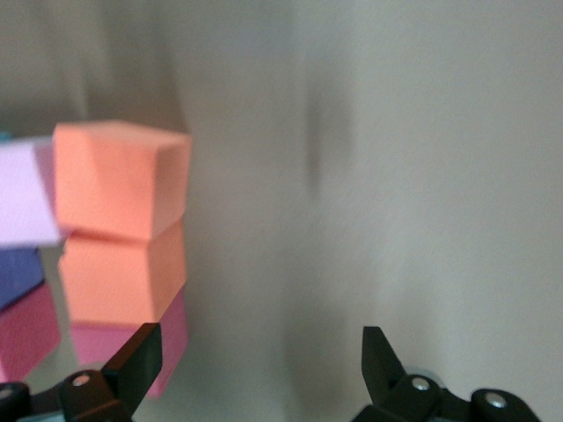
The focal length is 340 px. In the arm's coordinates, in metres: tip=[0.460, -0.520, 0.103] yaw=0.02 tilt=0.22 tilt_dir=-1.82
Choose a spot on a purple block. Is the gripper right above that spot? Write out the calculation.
Purple block: at (28, 223)
Going straight down, the gripper lands at: (279, 251)
Offset right in the picture ≈ -0.147 m
Offset up in the picture ≈ 0.045 m
Picture right, in the arm's axes = (cos(yaw), sin(yaw)) = (cos(0.02), sin(0.02)) = (1.000, 0.020)
Picture up, in the arm's axes = (-sin(yaw), cos(yaw)) = (-0.020, 1.000)
Move = offset right · picture right + offset up · picture up = -0.147 · (1.000, 0.020) + 0.045 · (-0.020, 1.000) = (-0.148, 0.042) m
Target = tip + move = (0.460, -0.520) + (-0.148, 0.042) = (0.312, -0.478) m
Distance to move = √((-0.148)² + 0.042²) = 0.154 m
Lined up (within 0.02 m)? 0.154 ≥ 0.02, so no
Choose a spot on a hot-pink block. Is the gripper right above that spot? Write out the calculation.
Hot-pink block: at (30, 336)
Going straight down, the gripper lands at: (279, 251)
Offset right in the picture ≈ -0.201 m
Offset up in the picture ≈ -0.064 m
Picture right, in the arm's axes = (cos(yaw), sin(yaw)) = (cos(0.02), sin(0.02)) = (1.000, 0.020)
Picture up, in the arm's axes = (-sin(yaw), cos(yaw)) = (-0.020, 1.000)
Move = offset right · picture right + offset up · picture up = -0.201 · (1.000, 0.020) + (-0.064) · (-0.020, 1.000) = (-0.200, -0.068) m
Target = tip + move = (0.460, -0.520) + (-0.200, -0.068) = (0.260, -0.588) m
Distance to move = √((-0.200)² + (-0.068)²) = 0.211 m
Lined up (within 0.02 m)? 0.211 ≥ 0.02, so no
